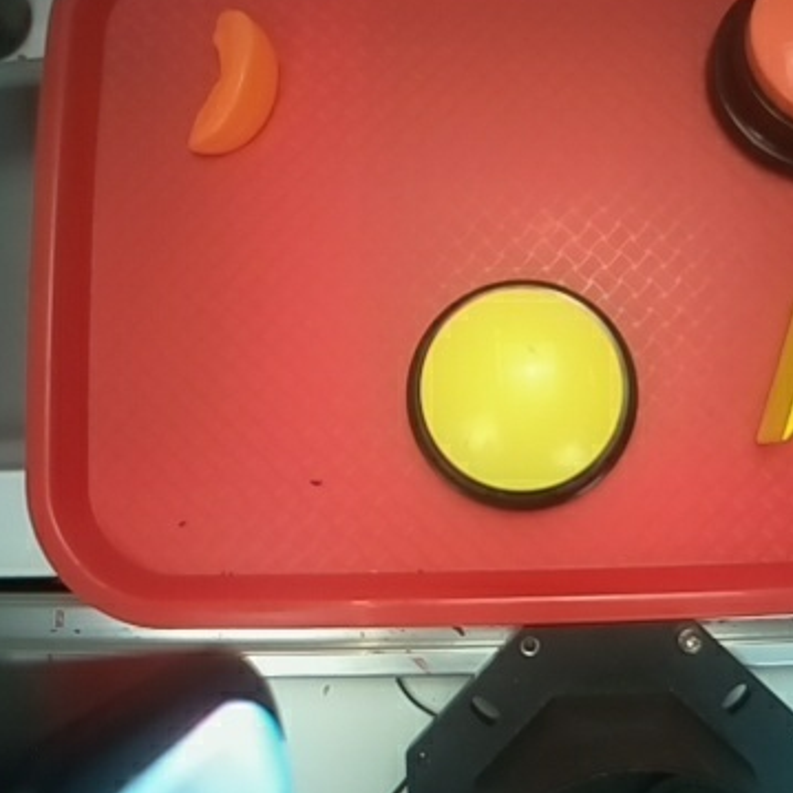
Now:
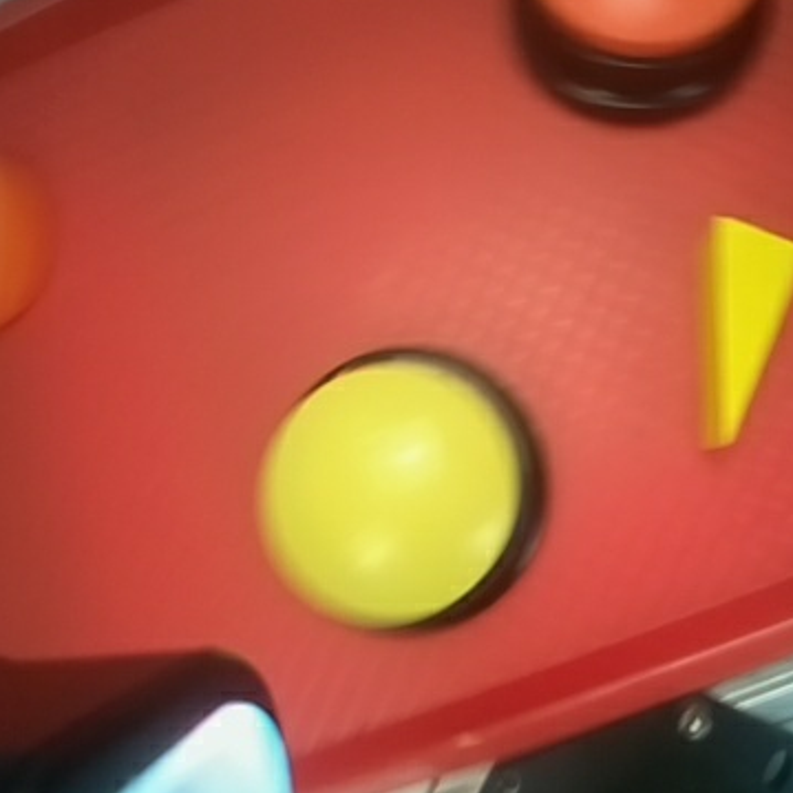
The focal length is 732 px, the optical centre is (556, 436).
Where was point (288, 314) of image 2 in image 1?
[461, 228]
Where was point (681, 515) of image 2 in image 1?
[720, 487]
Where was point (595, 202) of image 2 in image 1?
[731, 224]
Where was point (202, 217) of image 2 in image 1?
[414, 126]
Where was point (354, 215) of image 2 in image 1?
[539, 168]
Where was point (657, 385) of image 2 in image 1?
[734, 381]
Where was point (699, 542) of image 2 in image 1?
[727, 511]
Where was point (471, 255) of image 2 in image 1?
[622, 232]
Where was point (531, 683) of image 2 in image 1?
[565, 577]
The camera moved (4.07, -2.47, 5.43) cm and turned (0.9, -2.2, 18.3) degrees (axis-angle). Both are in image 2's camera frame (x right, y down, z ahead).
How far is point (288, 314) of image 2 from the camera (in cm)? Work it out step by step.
Match in image 1: (461, 228)
Lens distortion: small
Corrected for the turn = (461, 228) rotated by (-0.9, 2.2, -18.3) degrees = (431, 277)
Disparity in x = 431 - 288 = 143 px
Pixels from centre = 431 - 556 = -125 px
Depth = (focal length · move right - pixels from centre · move ahead) / disparity = (732 · 4.07 - (-125) · 5.43) / 143 = (2979.24 - (-678.75)) / 143 = 3657.99 / 143 = 25.6 cm
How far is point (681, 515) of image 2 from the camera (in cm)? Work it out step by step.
Match in image 1: (720, 487)
Lens distortion: small
Corrected for the turn = (720, 487) rotated by (-0.9, 2.2, -18.3) degrees = (759, 440)
Disparity in x = 759 - 681 = 78 px
Pixels from centre = 759 - 556 = 203 px
Depth = (focal length · move right - pixels from centre · move ahead) / disparity = (732 · 4.07 - 203 · 5.43) / 78 = (2979.24 - 1102.29) / 78 = 1876.95 / 78 = 24.1 cm
